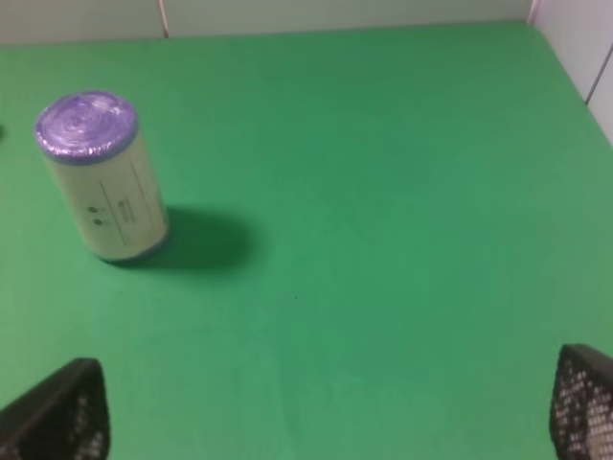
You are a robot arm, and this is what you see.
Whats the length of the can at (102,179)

12.3cm

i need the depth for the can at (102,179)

37.2cm

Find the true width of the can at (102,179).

5.9cm

